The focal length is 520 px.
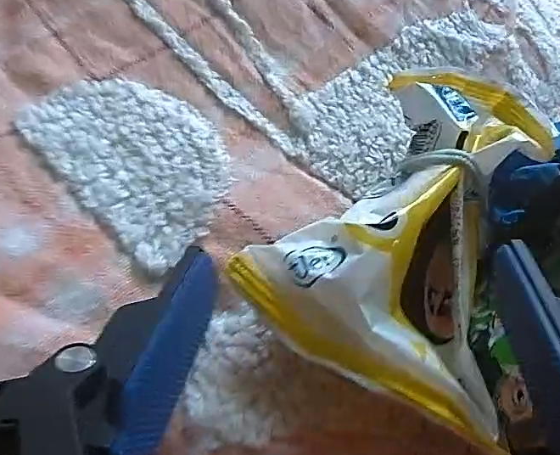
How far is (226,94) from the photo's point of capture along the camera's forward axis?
0.495ft

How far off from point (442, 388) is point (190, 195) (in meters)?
0.077

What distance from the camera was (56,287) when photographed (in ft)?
0.360

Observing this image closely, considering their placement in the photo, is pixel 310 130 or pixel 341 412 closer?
pixel 341 412

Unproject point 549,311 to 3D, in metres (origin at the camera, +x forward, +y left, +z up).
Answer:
(0.084, -0.047, -0.017)

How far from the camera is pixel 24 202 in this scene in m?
0.116

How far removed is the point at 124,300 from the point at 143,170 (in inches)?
1.40

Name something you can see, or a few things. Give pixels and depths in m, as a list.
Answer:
- yellow snack bag [374,313]: 0.106 m

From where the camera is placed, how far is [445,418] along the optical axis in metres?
0.107

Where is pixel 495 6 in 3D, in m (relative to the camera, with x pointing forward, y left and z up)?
(0.208, -0.098, 0.099)

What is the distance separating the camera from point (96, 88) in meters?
0.137

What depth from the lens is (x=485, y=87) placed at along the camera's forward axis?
0.482 ft

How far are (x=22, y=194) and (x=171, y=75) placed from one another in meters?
0.058

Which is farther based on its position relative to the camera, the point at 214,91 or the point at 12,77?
the point at 214,91

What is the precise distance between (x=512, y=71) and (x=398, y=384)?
15.5 centimetres

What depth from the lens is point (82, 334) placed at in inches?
4.21

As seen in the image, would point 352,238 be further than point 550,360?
Yes

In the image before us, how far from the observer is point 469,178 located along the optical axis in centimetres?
12.8
